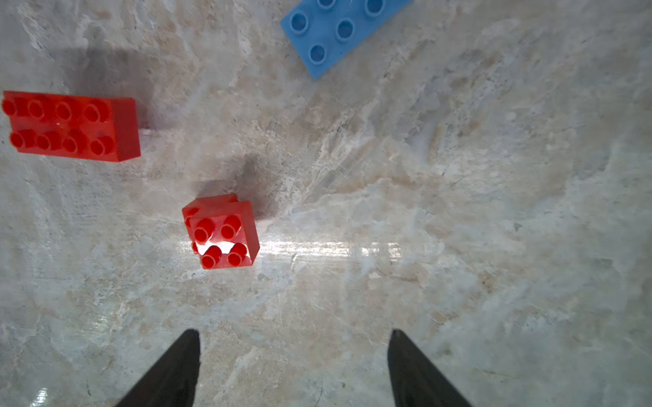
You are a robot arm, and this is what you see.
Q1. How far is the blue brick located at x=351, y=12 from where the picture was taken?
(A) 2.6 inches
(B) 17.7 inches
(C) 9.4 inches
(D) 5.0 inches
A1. D

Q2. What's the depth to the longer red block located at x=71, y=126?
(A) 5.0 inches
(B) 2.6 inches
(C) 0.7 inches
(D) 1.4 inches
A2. A

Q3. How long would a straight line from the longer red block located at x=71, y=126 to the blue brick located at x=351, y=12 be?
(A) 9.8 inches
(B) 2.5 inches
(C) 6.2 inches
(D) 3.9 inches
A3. C

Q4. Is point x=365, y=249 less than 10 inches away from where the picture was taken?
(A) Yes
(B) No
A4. A

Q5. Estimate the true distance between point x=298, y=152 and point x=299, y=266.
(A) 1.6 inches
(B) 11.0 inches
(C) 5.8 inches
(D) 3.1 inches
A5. D

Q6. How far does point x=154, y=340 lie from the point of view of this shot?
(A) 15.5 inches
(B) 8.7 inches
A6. B

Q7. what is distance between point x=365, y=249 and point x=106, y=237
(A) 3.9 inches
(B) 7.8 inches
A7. B

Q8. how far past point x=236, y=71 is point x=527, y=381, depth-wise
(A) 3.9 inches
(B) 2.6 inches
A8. B

